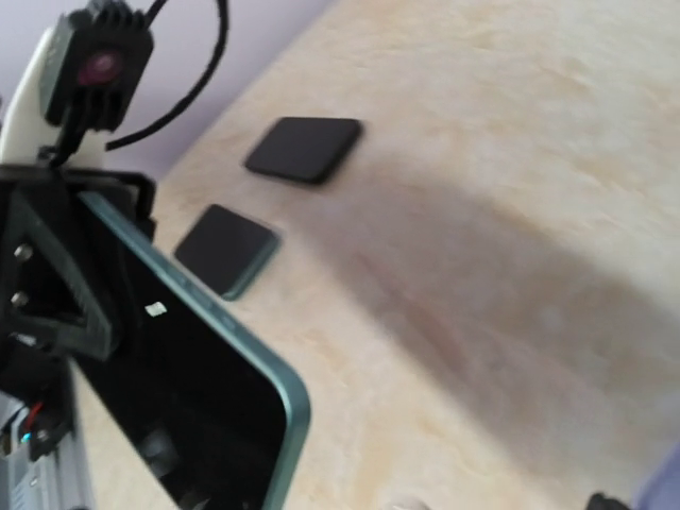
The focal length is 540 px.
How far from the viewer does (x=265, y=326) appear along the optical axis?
402 mm

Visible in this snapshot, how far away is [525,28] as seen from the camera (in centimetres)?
42.3

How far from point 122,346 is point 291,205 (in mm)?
309

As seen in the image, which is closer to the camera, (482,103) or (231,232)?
(482,103)

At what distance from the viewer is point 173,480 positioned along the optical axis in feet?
0.520

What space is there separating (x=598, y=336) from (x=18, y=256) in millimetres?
262

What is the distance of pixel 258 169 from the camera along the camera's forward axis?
53.7 centimetres

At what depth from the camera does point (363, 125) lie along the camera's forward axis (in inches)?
18.91

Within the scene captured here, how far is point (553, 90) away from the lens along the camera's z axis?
0.361 m

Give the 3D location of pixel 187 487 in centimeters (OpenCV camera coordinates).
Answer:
(-4.4, 7.0, 15.3)

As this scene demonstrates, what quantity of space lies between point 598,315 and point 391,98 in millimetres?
297

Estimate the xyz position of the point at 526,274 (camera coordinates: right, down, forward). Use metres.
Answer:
(0.107, 0.011, 0.292)

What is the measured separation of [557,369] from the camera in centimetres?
25.0

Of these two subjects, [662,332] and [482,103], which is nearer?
[662,332]

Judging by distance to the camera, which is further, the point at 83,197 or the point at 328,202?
the point at 328,202

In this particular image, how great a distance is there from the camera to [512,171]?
342 millimetres

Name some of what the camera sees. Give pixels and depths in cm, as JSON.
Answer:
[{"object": "teal-edged slab", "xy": [226, 250], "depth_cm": 47.8}]

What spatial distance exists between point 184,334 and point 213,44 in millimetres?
632
